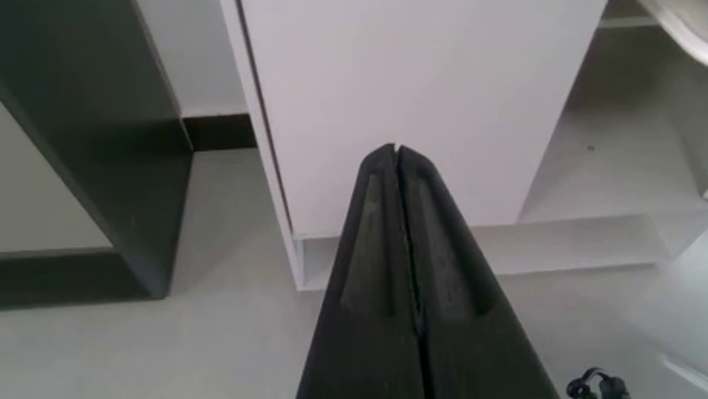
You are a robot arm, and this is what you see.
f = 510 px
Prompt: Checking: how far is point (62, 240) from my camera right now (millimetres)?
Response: Estimated at 568 mm.

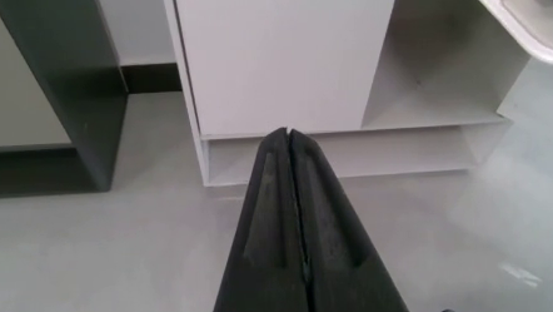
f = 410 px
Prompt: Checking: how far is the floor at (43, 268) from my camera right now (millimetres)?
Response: Estimated at 667 mm.

